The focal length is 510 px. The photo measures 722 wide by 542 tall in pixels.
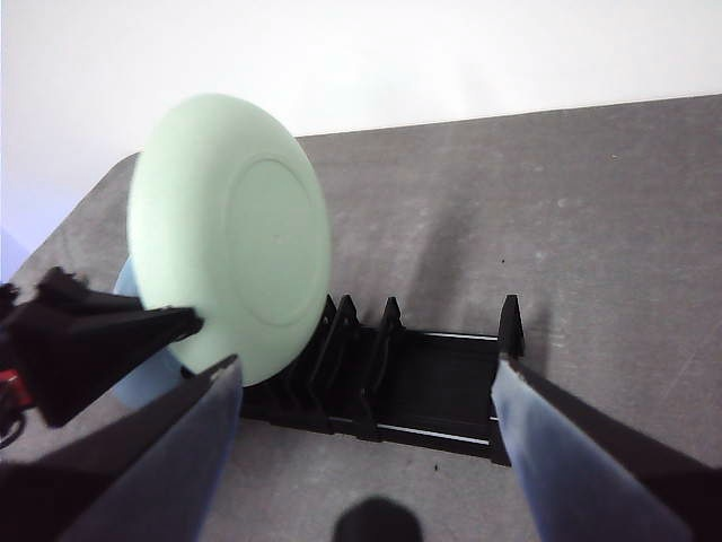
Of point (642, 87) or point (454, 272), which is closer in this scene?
point (454, 272)

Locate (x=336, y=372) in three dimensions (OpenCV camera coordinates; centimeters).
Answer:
(-3.2, 10.0, 49.5)

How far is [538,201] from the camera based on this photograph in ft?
2.025

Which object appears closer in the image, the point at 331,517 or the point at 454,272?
the point at 331,517

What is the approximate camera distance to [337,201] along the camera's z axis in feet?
2.413

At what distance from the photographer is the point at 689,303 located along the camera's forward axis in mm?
471

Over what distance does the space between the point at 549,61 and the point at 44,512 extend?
0.750 metres

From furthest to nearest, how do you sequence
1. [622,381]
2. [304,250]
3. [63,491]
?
[622,381] → [304,250] → [63,491]

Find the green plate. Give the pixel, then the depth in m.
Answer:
[231,243], 0.335 m

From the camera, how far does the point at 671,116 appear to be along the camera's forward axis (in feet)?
2.121

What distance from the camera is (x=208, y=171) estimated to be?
318mm

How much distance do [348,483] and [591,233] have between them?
1.199 feet

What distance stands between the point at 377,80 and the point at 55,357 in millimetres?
621

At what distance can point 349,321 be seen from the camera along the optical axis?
0.513m

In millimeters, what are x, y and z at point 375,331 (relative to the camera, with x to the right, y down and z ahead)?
(5, 66, 536)

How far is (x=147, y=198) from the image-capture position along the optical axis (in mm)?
302

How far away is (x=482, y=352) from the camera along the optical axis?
491 mm

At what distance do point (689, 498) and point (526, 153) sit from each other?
668 millimetres
